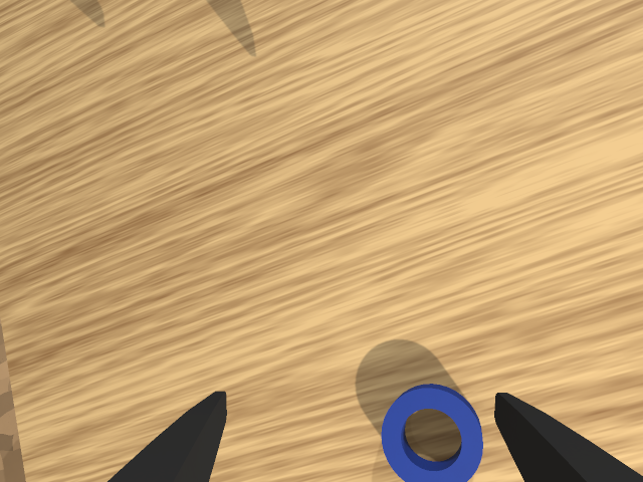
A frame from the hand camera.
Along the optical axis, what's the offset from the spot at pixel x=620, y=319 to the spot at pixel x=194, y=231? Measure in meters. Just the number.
0.080
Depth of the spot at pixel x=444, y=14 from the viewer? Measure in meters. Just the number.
0.322
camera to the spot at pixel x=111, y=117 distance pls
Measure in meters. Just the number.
0.384
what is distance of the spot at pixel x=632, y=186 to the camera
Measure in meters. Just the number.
0.278
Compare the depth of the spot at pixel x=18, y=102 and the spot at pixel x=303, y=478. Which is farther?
spot at pixel x=18, y=102
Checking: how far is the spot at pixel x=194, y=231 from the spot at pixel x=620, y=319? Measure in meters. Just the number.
0.265
